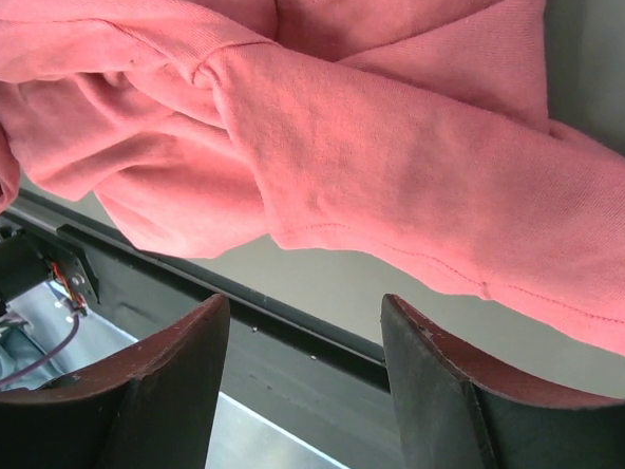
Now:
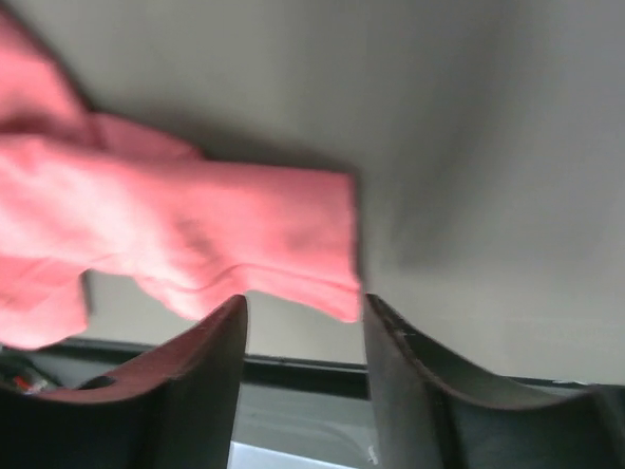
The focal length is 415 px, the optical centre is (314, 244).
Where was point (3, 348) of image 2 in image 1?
[61, 228]
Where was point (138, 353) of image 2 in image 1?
[230, 294]
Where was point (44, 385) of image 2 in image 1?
[80, 282]
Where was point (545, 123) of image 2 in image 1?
out of view
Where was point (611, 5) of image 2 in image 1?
out of view
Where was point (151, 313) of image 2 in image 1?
[305, 266]
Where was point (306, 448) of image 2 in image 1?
[347, 452]
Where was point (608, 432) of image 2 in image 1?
on the gripper
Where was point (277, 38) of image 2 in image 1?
out of view
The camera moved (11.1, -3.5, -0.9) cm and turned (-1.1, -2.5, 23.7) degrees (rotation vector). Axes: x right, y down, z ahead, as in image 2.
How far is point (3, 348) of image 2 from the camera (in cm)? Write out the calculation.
In image 1: (61, 228)
Lens distortion: small
Without the rotation = (61, 228) rotated by (1.1, 2.5, -23.7) degrees = (98, 318)
Disparity in x = 98 - 3 = 95 px
Pixels from centre = 98 - 314 = -216 px
Depth = (focal length · move right - pixels from centre · move ahead) / disparity = (415 · 11.1 - (-216) · (-0.9)) / 95 = (4606.5 - 194.4) / 95 = 4412.1 / 95 = 46.4 cm
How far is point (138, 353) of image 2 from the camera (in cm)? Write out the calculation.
In image 1: (230, 294)
Lens distortion: small
Without the rotation = (230, 294) rotated by (1.1, 2.5, -23.7) degrees = (274, 311)
Disparity in x = 274 - 138 = 136 px
Pixels from centre = 274 - 314 = -40 px
Depth = (focal length · move right - pixels from centre · move ahead) / disparity = (415 · 11.1 - (-40) · (-0.9)) / 136 = (4606.5 - 36) / 136 = 4570.5 / 136 = 33.6 cm
